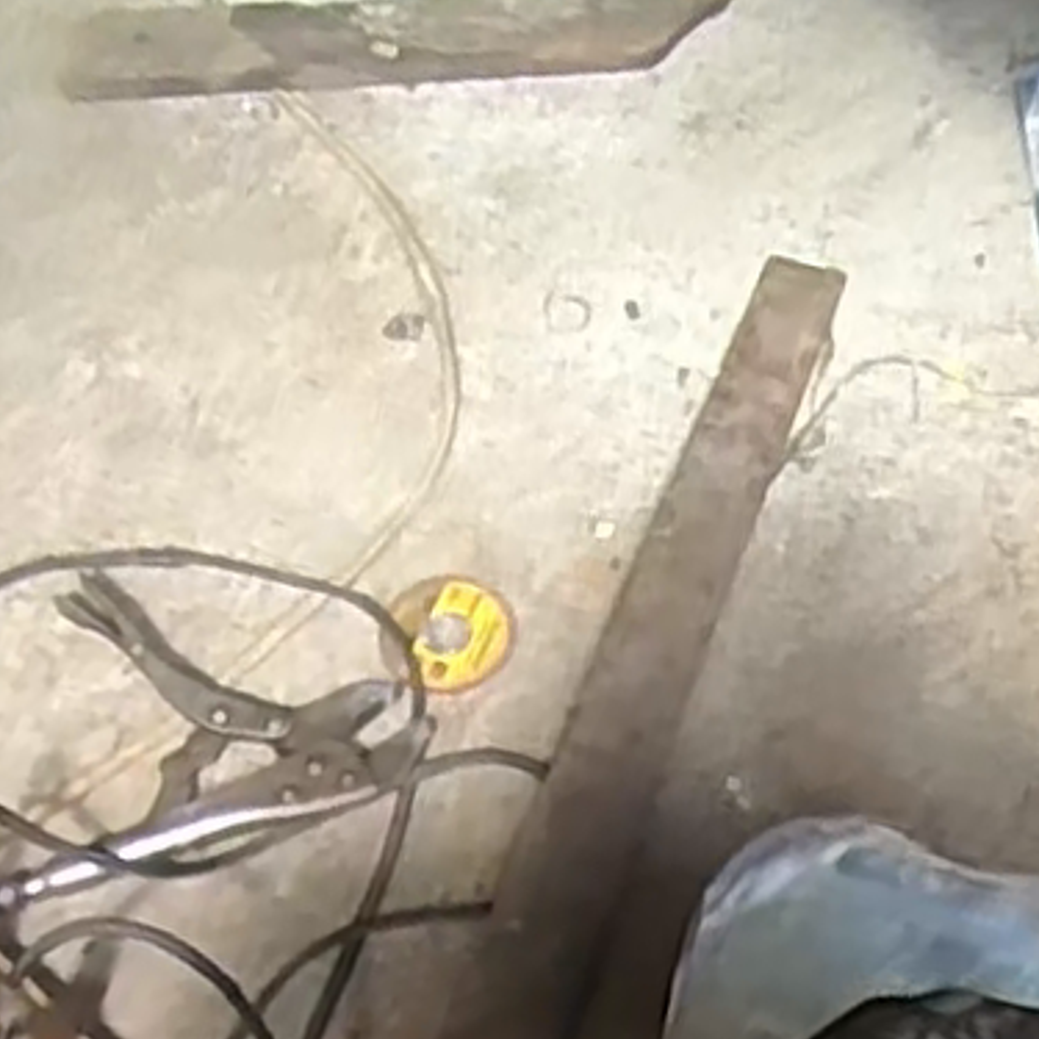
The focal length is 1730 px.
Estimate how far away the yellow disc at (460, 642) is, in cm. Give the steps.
Edge pixels: (434, 576), (481, 684)
Real span ≈ 6.1 cm
Span in pixels = √((481 - 434)² + (684 - 576)²) = 118 px
Depth = focal length × real span / span in pixels = 1730 × 6.1 / 118 = 89.4 cm
